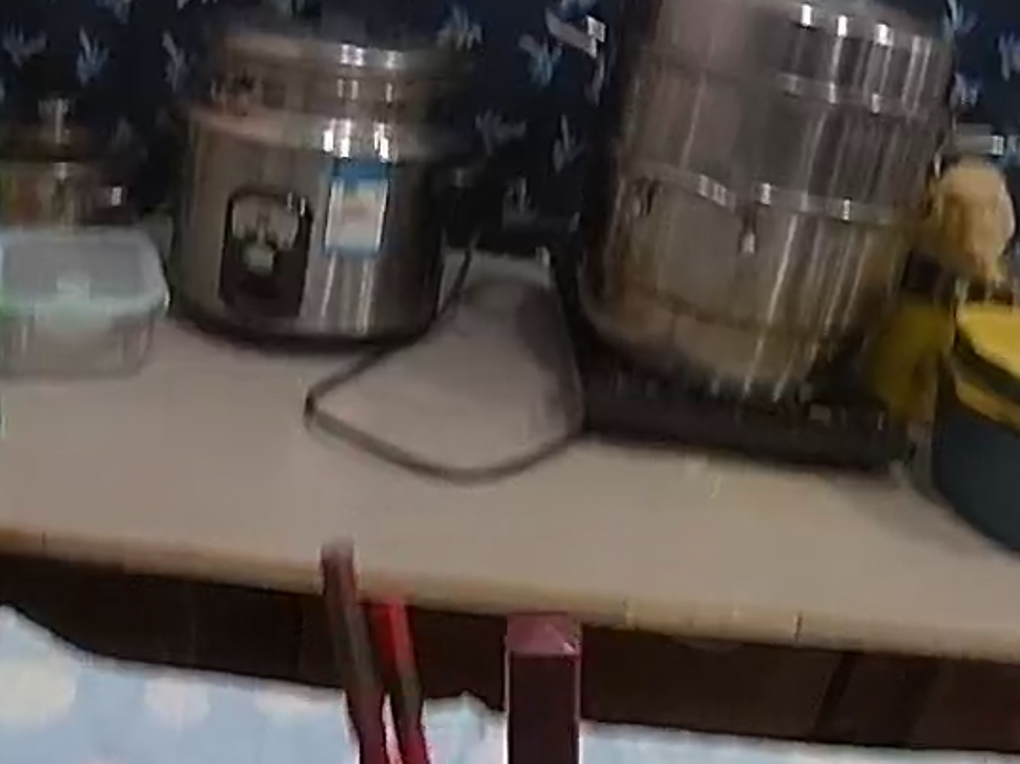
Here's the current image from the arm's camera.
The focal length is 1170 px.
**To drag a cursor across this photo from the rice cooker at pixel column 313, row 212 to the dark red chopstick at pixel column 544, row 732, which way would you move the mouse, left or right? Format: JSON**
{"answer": "right"}

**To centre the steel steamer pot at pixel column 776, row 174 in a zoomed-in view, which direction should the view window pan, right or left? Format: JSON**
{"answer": "right"}

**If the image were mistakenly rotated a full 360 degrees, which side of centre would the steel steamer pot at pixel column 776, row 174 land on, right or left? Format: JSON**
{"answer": "right"}

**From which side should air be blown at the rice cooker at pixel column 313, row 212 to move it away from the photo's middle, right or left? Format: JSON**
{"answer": "right"}

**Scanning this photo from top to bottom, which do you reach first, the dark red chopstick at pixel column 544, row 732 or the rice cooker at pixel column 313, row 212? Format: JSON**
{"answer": "the rice cooker"}

